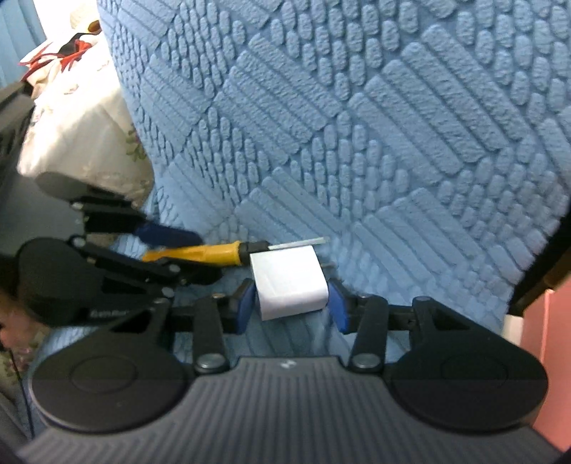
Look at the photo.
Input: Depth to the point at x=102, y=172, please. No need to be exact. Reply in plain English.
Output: The distance between the camera and the point at x=102, y=172 comes out to 23 cm.
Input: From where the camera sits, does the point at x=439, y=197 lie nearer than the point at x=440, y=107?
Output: no
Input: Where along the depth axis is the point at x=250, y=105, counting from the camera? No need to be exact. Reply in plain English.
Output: The depth of the point at x=250, y=105 is 17 cm.
